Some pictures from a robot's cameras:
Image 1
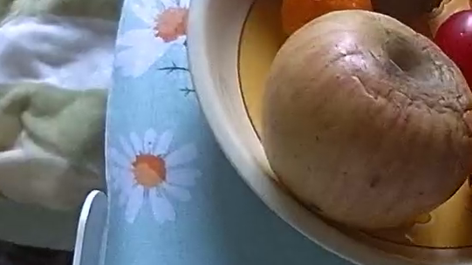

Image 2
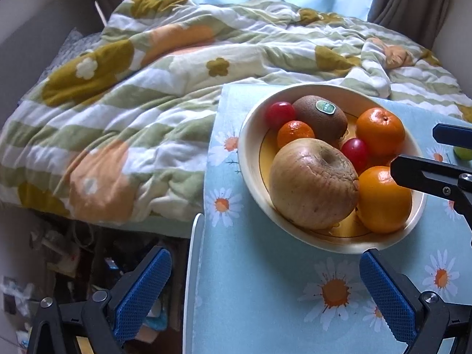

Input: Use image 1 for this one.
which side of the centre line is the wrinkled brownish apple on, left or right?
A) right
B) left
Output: A
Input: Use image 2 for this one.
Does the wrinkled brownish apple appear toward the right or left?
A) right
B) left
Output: A
